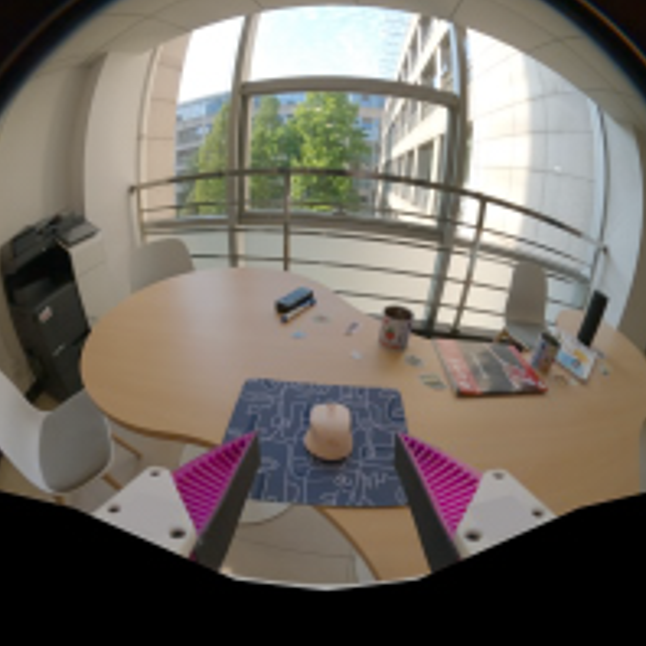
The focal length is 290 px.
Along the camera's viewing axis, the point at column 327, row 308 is 83.2 centimeters out.
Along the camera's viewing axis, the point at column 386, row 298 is 208.8 centimeters out.
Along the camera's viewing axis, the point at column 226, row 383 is 53.6 centimeters out.
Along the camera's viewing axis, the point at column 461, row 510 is 7.4 centimeters out.
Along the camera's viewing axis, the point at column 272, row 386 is 53.4 centimeters out.
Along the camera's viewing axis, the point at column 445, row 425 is 46.3 centimeters out.
